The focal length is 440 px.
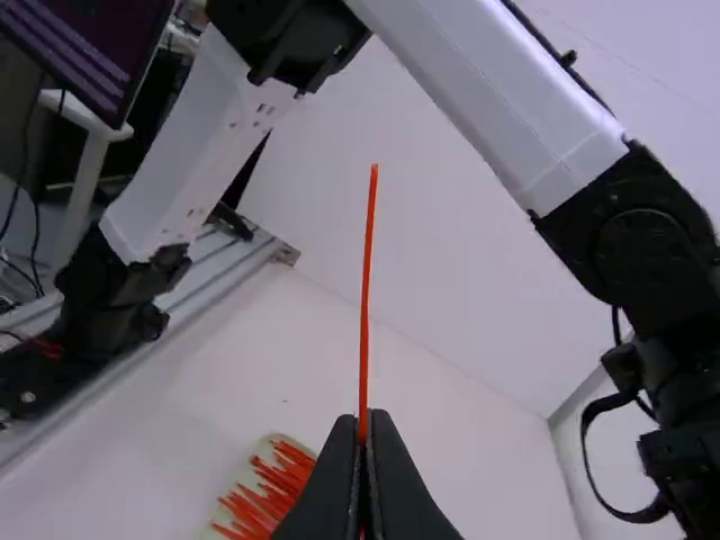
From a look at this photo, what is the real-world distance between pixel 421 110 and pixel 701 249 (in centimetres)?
63.3

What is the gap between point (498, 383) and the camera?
896 mm

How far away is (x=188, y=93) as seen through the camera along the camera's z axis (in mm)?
305

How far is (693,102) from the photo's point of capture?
0.681 meters

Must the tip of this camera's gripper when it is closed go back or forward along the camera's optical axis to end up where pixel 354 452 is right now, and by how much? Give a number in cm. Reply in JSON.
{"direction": "back", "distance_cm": 2.1}

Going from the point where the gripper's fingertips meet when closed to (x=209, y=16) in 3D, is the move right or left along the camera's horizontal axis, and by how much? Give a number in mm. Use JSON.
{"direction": "left", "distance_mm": 93}

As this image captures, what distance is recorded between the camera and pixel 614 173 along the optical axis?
195 millimetres

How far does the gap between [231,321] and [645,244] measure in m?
0.575

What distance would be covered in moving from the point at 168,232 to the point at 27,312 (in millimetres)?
212

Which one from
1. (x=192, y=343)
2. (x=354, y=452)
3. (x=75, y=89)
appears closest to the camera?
(x=354, y=452)

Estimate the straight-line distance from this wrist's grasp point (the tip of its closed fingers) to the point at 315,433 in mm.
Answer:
502

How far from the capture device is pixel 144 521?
38.1cm

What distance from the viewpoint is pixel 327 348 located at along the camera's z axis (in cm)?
73.2

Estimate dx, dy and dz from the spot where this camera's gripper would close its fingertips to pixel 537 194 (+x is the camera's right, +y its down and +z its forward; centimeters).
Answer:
(8.4, -7.4, 11.8)

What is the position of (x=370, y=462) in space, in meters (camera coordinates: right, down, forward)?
(0.001, 0.030, 0.071)

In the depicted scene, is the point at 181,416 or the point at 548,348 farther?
the point at 548,348

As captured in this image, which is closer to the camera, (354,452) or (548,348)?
(354,452)

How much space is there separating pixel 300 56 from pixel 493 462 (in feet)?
2.159

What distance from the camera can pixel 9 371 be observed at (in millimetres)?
381

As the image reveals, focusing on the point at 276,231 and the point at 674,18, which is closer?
the point at 674,18

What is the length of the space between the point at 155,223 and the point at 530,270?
0.668 meters

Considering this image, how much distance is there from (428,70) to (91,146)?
0.893m

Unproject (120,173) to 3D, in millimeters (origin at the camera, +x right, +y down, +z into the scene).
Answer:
(-1125, -475, 2049)

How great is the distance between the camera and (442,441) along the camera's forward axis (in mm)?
681

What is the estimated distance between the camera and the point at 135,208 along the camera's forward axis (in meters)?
0.349

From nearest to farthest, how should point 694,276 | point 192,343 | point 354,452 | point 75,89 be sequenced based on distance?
point 354,452
point 694,276
point 192,343
point 75,89

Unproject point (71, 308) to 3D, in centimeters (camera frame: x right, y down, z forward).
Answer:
(-26.3, 3.1, 39.7)
